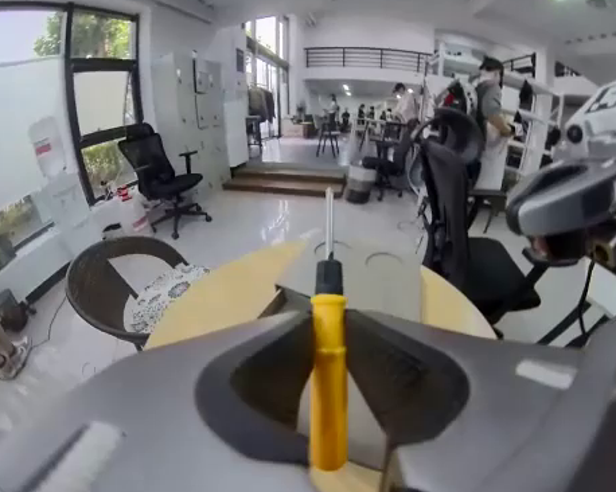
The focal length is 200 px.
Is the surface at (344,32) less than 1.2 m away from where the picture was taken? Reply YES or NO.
NO

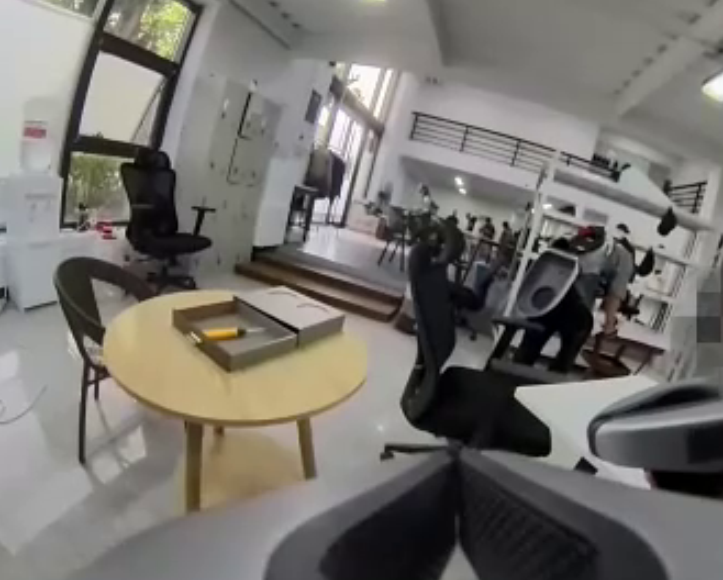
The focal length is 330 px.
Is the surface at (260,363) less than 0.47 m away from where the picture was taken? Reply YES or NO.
NO

